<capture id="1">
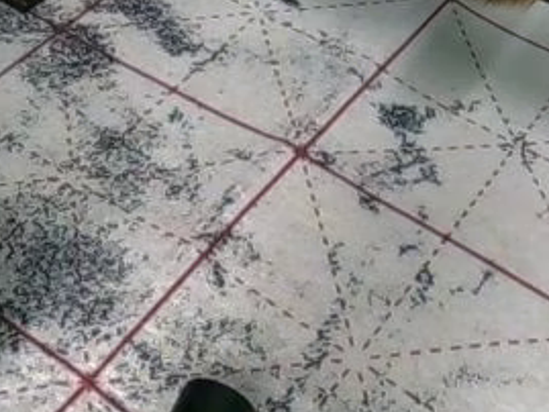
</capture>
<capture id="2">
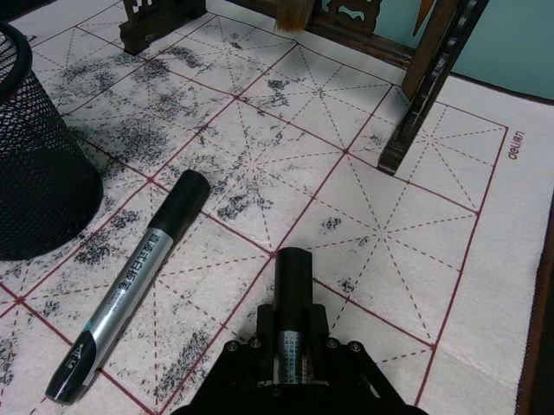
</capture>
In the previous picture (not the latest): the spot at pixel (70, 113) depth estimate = 10.1 in
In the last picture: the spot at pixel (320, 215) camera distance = 8.7 in
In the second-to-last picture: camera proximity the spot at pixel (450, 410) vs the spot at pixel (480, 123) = the spot at pixel (450, 410)
